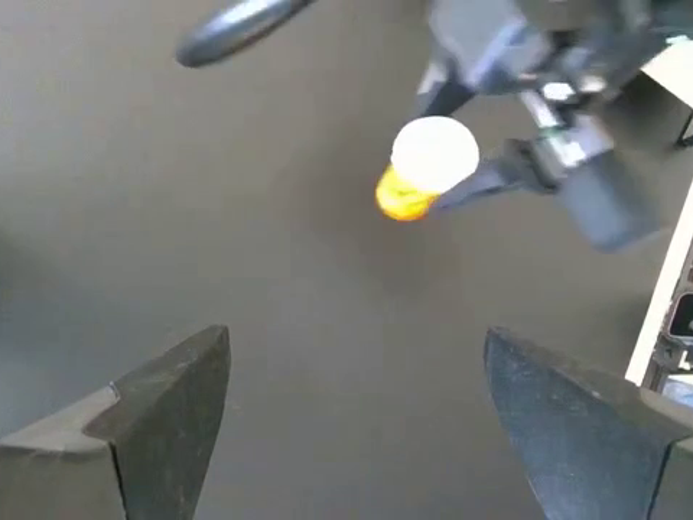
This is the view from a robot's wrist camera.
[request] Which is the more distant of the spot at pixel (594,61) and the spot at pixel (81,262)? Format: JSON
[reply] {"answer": "spot at pixel (81,262)"}
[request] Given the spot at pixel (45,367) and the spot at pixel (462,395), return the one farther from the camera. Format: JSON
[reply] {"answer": "spot at pixel (462,395)"}
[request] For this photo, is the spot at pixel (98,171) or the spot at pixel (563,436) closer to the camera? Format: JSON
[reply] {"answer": "spot at pixel (563,436)"}
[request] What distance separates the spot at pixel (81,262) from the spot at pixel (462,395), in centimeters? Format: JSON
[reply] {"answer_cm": 30.6}
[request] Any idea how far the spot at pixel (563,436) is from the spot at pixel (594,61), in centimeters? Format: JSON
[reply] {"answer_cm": 17.1}
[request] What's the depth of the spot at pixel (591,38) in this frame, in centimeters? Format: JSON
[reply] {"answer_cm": 17.7}
